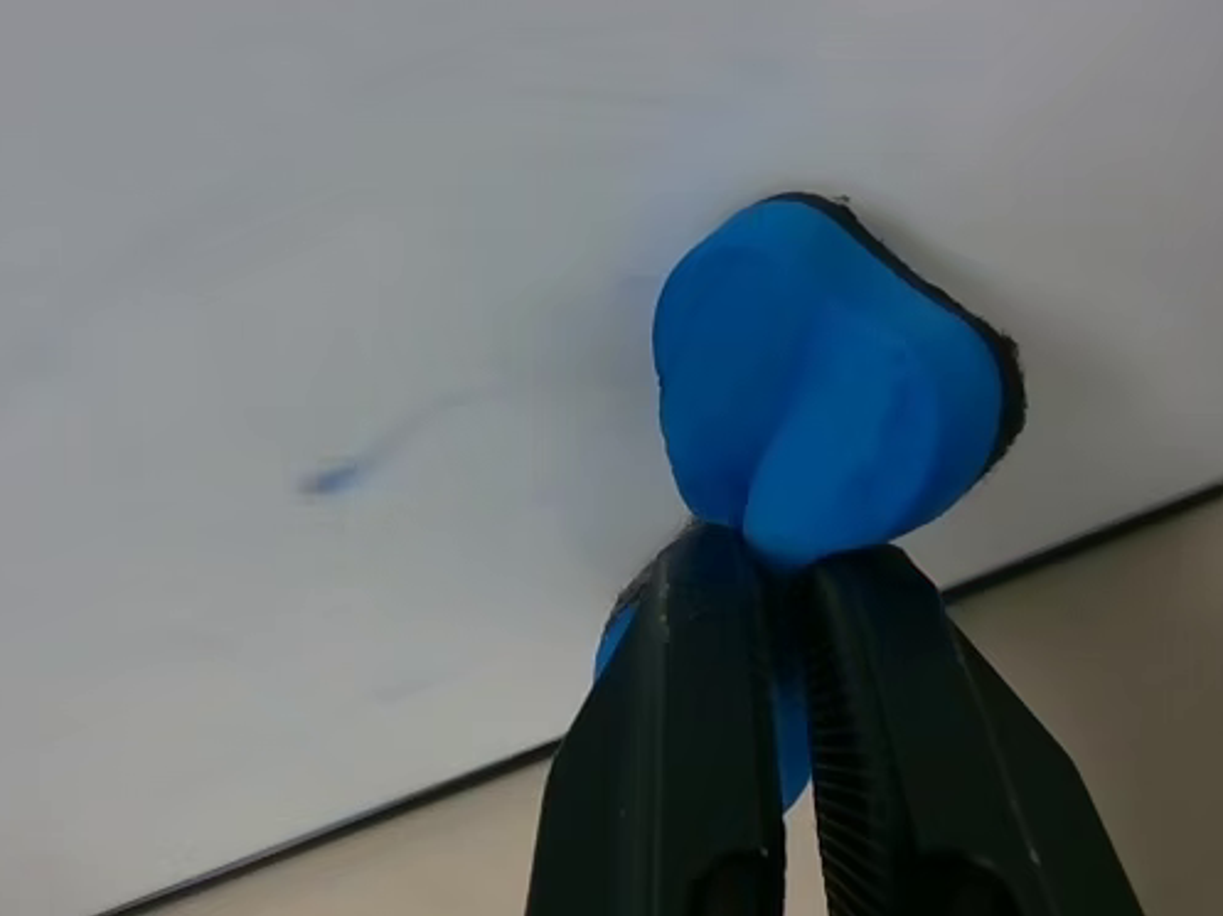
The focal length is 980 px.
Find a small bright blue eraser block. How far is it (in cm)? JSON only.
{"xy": [818, 397], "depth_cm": 7.9}
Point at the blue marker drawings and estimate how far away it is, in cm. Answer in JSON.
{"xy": [330, 478], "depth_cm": 9.9}
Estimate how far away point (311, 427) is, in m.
0.095
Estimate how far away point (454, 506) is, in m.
0.105
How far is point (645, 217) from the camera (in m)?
0.088
